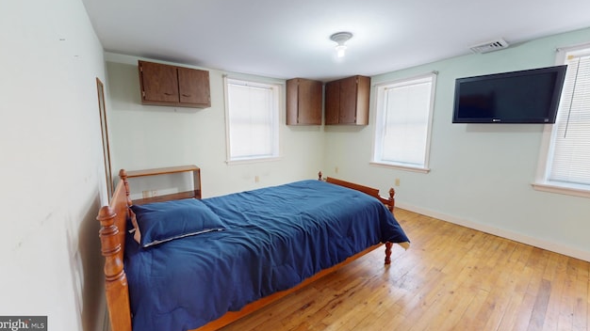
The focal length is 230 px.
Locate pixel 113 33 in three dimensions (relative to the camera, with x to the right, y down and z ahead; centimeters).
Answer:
(-183, -134, 231)

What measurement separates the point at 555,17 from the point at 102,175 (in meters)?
4.38

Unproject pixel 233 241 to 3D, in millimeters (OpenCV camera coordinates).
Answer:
(-418, 514, 1557)

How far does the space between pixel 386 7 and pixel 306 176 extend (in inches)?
144

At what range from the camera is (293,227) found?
5.84ft

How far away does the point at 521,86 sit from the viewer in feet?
8.47

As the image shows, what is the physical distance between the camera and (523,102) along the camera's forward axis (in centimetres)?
258

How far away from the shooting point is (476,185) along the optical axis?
3136mm

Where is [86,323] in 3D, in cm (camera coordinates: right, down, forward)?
(-105, 80, 116)

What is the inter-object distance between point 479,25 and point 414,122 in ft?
5.61

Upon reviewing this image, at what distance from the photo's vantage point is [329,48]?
274cm

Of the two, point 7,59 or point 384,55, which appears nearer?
point 7,59

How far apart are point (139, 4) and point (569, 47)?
407cm

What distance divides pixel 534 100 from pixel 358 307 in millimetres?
2872

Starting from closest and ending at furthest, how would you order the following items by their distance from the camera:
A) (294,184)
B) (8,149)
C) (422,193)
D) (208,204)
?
1. (8,149)
2. (208,204)
3. (294,184)
4. (422,193)

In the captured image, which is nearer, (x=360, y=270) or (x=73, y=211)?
(x=73, y=211)

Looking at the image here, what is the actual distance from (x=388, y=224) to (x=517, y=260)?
4.98 ft

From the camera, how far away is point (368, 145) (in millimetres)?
4422

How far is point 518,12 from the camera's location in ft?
6.40

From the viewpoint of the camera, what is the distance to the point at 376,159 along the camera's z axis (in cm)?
437

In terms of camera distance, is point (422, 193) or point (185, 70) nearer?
point (185, 70)

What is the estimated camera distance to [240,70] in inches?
150

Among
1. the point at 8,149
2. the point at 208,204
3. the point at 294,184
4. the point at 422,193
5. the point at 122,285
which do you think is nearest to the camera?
the point at 8,149
